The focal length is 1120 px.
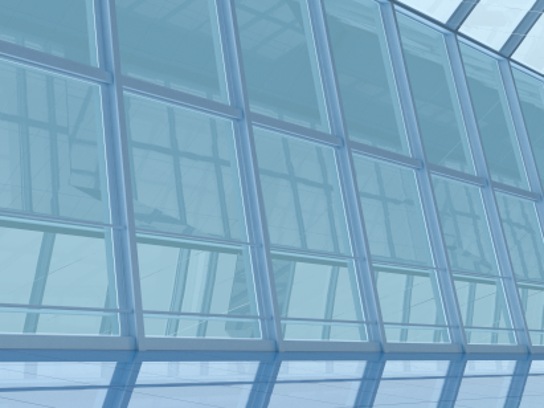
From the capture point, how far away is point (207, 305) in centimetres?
4349

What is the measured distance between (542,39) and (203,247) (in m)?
29.3

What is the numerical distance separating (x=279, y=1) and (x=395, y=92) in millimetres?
7130

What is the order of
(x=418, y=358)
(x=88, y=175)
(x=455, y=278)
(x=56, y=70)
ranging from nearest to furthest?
(x=56, y=70) < (x=418, y=358) < (x=455, y=278) < (x=88, y=175)

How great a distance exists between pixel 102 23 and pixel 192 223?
113 ft

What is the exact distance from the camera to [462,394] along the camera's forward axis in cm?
837

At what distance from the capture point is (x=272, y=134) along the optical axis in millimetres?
42828

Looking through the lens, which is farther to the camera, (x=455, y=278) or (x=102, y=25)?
(x=455, y=278)

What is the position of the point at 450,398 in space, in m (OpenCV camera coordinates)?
(1.17, 1.21, 7.96)

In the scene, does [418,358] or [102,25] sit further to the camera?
[418,358]

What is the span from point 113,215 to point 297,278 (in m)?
30.8

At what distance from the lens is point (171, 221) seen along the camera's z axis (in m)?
45.4

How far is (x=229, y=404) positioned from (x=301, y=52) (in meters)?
37.6

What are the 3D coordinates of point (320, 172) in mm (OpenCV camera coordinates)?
(1731, -1133, 40854)

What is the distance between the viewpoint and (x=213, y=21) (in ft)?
152

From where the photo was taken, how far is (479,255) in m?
37.0

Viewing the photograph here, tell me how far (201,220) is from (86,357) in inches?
1414

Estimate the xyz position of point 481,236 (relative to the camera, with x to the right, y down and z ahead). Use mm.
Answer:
(6622, 920, 37153)

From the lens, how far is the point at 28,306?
882 cm

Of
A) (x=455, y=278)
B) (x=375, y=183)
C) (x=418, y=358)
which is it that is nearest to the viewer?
(x=418, y=358)

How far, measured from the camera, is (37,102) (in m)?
50.7

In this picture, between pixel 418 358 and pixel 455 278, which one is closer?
pixel 418 358

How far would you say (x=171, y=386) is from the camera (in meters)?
6.98
